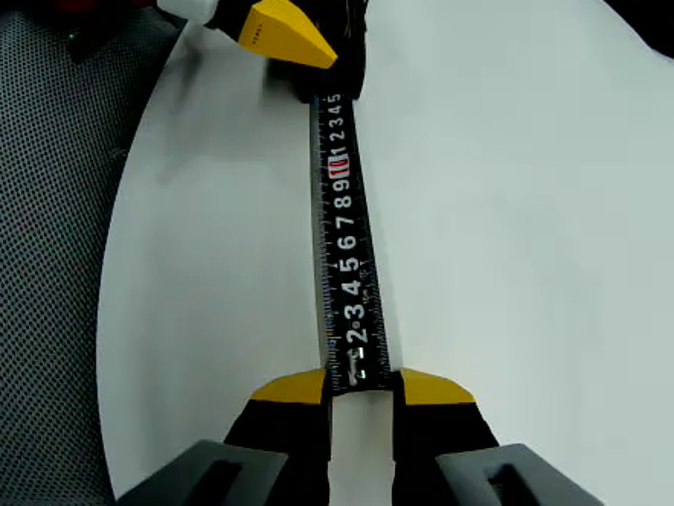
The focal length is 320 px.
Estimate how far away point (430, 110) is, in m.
0.184
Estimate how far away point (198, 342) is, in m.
0.131
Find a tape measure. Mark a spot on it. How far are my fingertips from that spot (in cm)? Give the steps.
Where the fingertips would meet: pixel (373, 356), depth ≈ 12.5 cm
Tape measure: pixel (357, 360), depth ≈ 10.8 cm
Forward = object depth − fingertip depth = 10.8 − 12.5 = -1.7 cm
Right of the fingertips ≈ -0.6 cm
Down from the fingertips ≈ -0.7 cm
Distance = √(forward² + right² + down²) = √((-1.7)² + (-0.6)² + (-0.7)²) = 1.9 cm
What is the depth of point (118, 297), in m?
0.139
